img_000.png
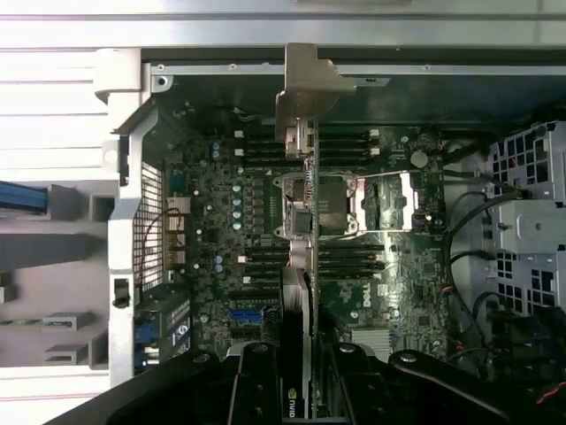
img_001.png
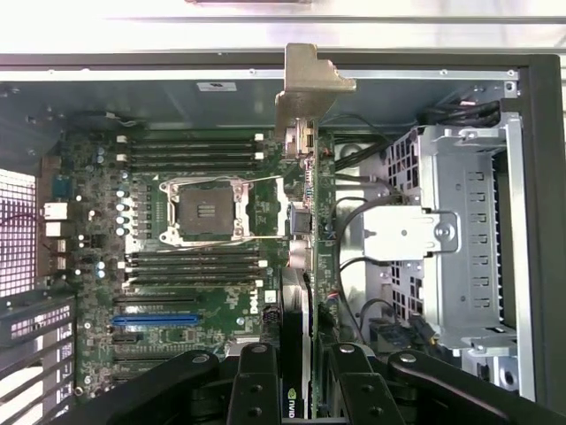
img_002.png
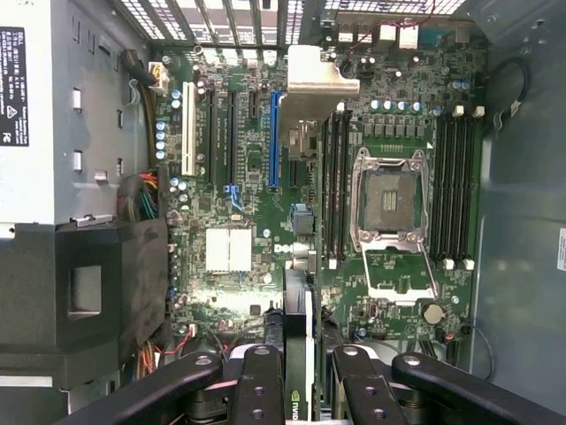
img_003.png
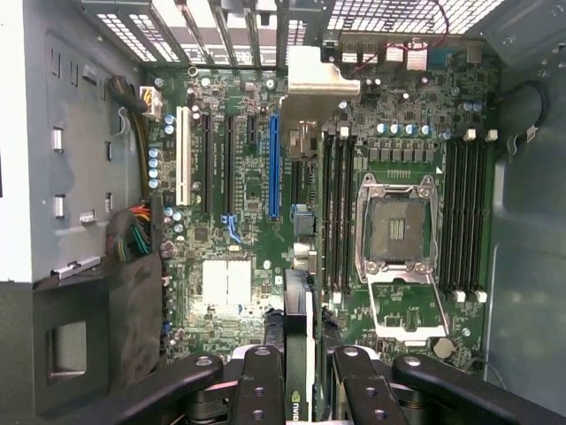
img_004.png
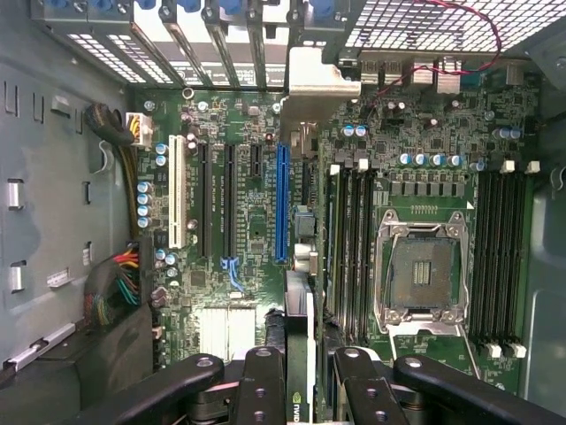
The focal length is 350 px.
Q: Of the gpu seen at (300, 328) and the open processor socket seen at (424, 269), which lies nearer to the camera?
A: gpu
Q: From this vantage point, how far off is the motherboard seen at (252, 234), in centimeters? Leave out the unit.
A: 28.0
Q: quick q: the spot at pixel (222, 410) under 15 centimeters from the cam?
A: yes
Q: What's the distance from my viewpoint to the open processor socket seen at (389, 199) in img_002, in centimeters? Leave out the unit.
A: 34.4
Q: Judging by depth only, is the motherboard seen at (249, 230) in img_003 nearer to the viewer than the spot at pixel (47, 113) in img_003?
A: no
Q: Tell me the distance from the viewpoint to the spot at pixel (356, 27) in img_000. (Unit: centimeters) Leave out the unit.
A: 42.1
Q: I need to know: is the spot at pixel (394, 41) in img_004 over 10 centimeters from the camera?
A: yes
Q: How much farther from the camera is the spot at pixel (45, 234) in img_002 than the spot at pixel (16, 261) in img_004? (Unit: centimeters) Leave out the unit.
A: 3.7
